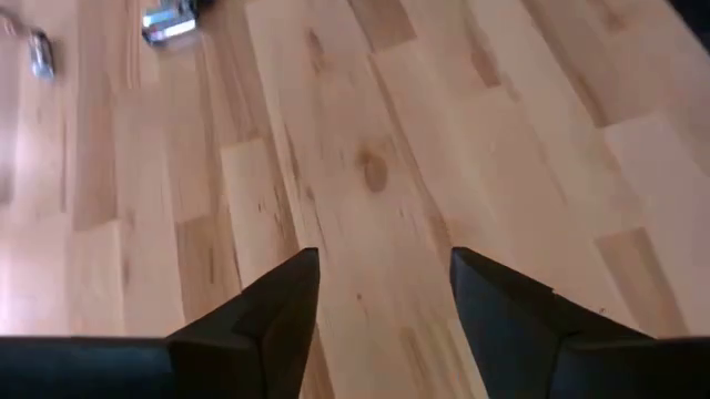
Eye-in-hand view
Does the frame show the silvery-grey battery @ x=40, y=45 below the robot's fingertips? no
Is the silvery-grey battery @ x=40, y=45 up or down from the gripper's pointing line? up
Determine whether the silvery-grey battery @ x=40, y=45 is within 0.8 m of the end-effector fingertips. yes
